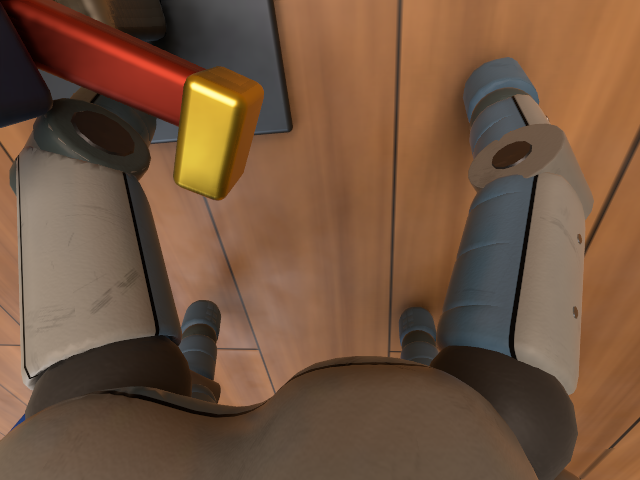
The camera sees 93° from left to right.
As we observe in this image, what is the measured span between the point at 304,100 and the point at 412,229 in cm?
8.5

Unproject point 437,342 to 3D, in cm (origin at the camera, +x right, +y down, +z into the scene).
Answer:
(2.3, 2.0, 6.1)

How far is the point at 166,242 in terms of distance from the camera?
0.187 m

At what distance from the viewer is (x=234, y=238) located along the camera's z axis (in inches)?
7.08

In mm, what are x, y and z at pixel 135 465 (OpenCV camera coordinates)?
(-21, 25, 34)

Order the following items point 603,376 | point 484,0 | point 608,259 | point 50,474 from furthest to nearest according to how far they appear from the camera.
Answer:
point 603,376
point 608,259
point 484,0
point 50,474

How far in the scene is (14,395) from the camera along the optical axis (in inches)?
13.18

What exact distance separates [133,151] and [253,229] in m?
0.104

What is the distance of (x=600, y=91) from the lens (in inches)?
4.73

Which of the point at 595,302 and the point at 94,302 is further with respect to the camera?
the point at 595,302

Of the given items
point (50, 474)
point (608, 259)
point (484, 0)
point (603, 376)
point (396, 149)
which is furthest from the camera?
point (603, 376)

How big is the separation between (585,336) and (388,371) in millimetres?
238

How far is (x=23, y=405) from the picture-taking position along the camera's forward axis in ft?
1.142

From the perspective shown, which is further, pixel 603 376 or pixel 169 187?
pixel 603 376

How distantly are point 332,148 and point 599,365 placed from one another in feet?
0.789

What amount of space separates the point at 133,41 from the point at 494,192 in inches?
3.13

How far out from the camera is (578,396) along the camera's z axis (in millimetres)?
237

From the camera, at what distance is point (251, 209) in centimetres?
16.7

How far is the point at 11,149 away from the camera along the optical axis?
0.525ft

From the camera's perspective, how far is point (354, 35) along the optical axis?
0.385 ft

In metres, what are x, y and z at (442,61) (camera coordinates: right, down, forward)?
(0.048, -0.070, 0.119)

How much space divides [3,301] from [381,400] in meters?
0.327

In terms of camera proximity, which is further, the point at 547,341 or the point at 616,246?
the point at 616,246
